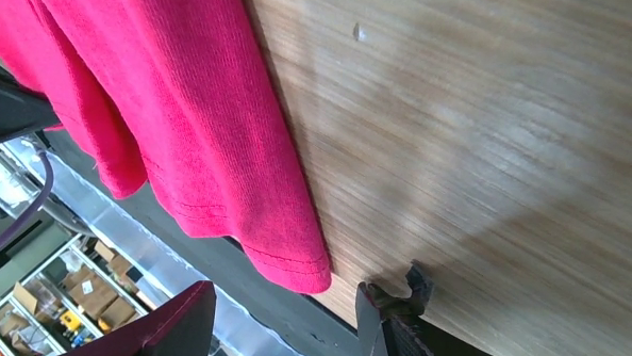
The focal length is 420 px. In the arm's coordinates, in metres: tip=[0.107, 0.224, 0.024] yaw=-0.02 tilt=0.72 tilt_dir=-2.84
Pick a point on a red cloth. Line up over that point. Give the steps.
Red cloth: pixel (144, 120)
Going straight down, the gripper lands at: (295, 276)
Error right in the picture ≈ -0.078 m
Error up in the picture ≈ 0.021 m
Picture right, in the arm's axes = (cos(yaw), sin(yaw)) = (cos(-0.02), sin(-0.02)) = (1.000, -0.020)
Picture up, in the arm's axes = (-sin(yaw), cos(yaw)) = (0.020, 1.000)
Move = error right × picture right + error up × picture up = -0.078 × (1.000, -0.020) + 0.021 × (0.020, 1.000) = (-0.078, 0.023) m
Target = tip + move = (0.107, 0.224) + (-0.078, 0.023) = (0.029, 0.247) m
Length of the move = √((-0.078)² + 0.023²) = 0.081 m
Lined up to begin with (within 0.02 m)? 0.081 ≥ 0.02, so no
